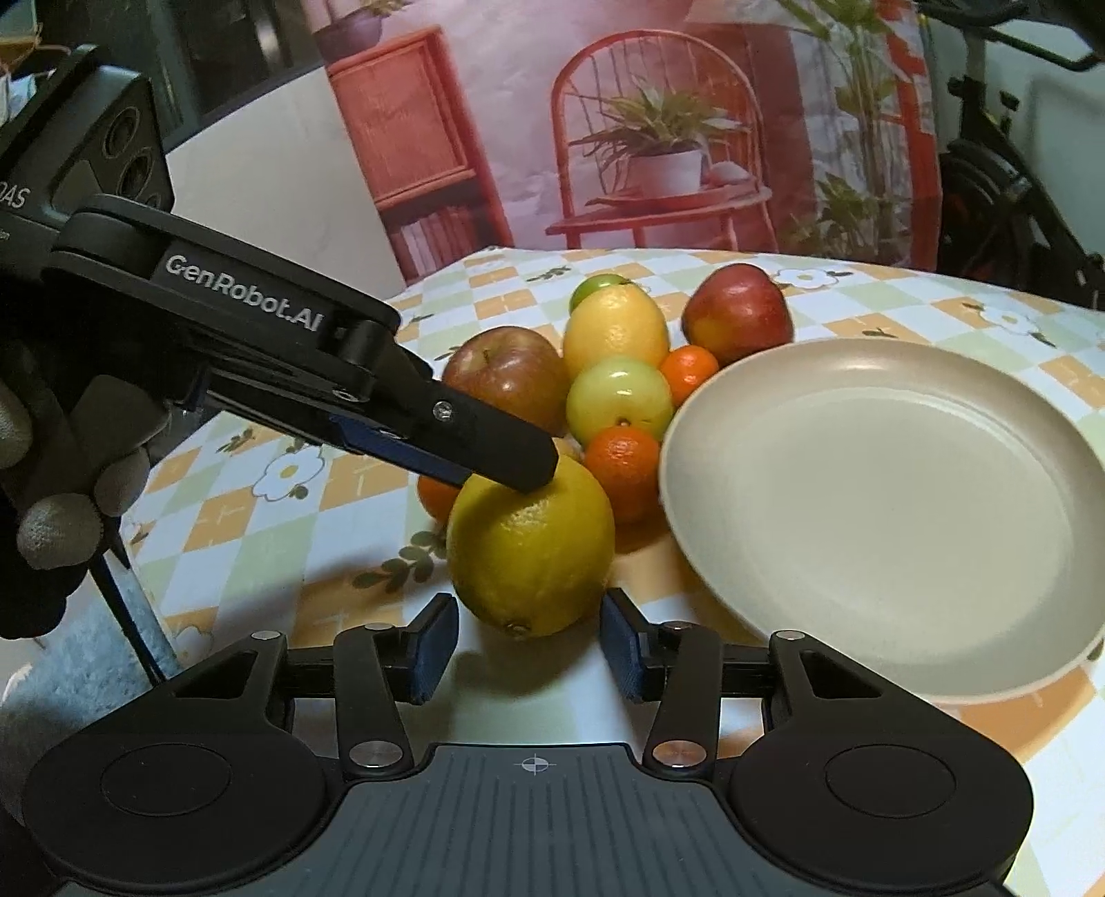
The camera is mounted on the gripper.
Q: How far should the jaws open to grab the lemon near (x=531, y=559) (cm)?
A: 4.6
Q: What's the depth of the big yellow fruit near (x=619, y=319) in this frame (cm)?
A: 23.6
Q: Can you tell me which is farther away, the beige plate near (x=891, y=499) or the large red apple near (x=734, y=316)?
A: large red apple
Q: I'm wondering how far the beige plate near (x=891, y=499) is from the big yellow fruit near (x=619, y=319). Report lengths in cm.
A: 14.8
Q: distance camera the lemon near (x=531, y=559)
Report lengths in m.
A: 0.128
